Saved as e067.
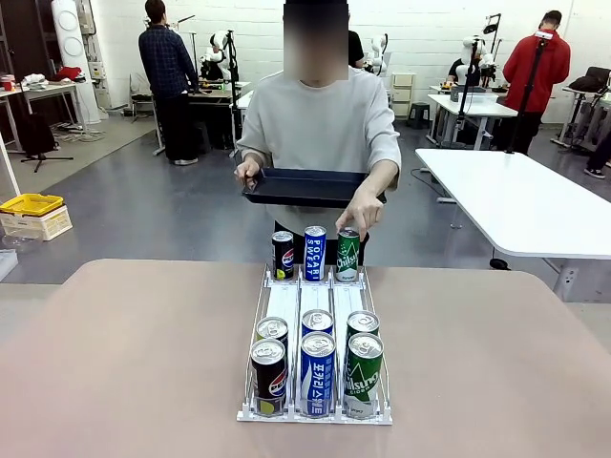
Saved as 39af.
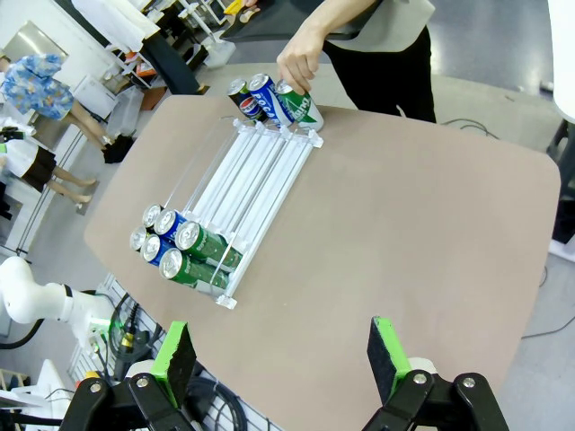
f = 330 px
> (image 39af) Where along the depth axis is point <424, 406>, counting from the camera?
8.3 centimeters
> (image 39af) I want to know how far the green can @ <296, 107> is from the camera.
60.0 centimeters
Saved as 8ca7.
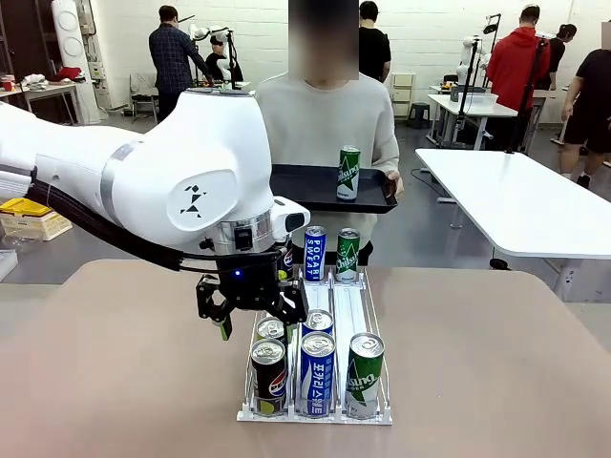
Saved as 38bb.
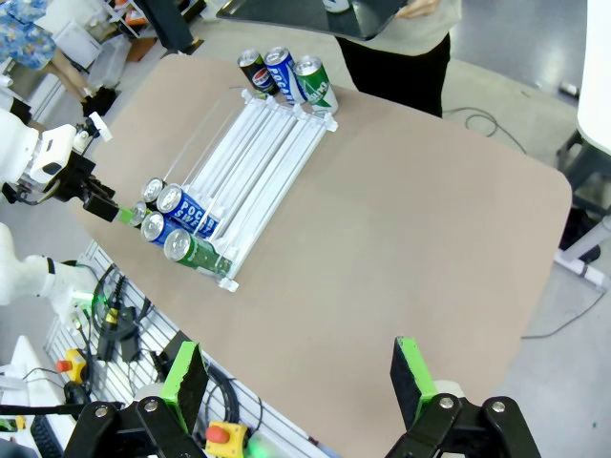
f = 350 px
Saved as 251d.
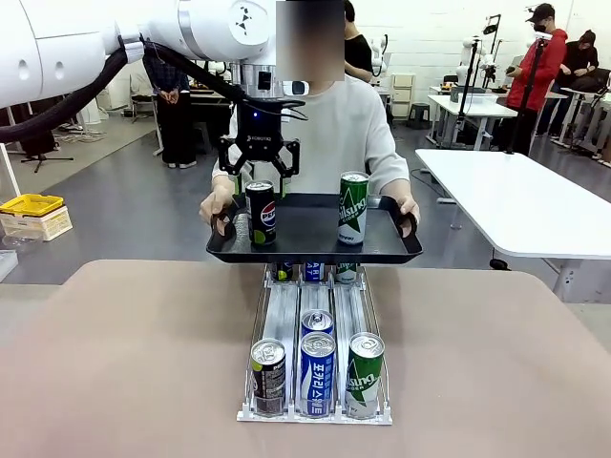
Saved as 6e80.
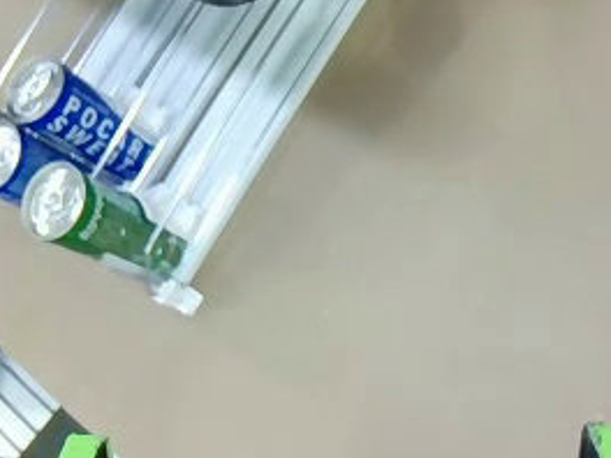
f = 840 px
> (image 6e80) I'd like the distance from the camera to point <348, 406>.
56.8 centimeters
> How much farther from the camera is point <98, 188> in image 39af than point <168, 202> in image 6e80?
226.2 centimeters
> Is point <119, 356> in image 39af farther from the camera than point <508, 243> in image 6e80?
Yes
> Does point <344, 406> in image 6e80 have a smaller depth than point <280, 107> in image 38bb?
Yes
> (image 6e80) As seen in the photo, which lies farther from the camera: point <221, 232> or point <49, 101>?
Point <221, 232>
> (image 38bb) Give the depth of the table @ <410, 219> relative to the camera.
55.9 centimeters
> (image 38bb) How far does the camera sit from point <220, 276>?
60.9 centimeters
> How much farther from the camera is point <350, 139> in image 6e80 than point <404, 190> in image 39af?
8.9 centimeters
